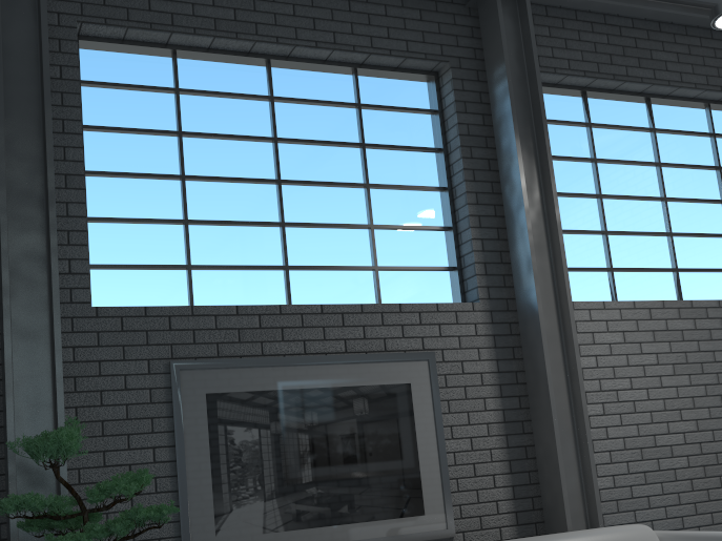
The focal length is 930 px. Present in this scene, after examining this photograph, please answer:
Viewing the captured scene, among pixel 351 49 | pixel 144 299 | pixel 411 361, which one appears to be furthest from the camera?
pixel 351 49

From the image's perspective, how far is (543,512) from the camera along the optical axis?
512 cm

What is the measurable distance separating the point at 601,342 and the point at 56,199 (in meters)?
3.27

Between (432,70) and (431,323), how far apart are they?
1.65 meters

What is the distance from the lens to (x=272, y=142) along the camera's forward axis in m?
5.33

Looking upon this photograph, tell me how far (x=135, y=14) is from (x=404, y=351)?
7.54ft

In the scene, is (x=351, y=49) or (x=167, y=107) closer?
(x=167, y=107)

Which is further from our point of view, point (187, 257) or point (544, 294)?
point (544, 294)

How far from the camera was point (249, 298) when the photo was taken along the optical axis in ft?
16.5

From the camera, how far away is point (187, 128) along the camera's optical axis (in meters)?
5.13

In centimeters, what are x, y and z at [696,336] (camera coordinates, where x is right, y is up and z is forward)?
(215, -43, 602)

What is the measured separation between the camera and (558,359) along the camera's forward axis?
5.27 meters

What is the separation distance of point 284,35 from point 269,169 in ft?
2.48

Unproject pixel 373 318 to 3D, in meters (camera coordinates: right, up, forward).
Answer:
(0.07, -0.27, 5.09)

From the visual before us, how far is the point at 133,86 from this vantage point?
505cm

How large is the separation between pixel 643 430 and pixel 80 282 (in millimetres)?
3424

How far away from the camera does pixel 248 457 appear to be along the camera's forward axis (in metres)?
4.60

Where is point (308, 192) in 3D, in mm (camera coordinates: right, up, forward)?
(-301, 442, 5344)

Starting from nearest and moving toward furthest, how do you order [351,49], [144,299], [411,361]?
[144,299] < [411,361] < [351,49]

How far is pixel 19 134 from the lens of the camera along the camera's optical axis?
4.33m

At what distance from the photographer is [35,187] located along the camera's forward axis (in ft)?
14.1

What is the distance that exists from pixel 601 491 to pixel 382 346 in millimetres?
1608
